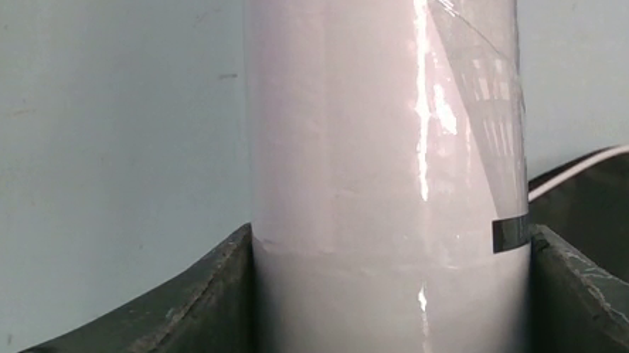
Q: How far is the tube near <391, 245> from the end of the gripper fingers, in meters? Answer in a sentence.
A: The fingertips are 0.043 meters from the tube near <391, 245>.
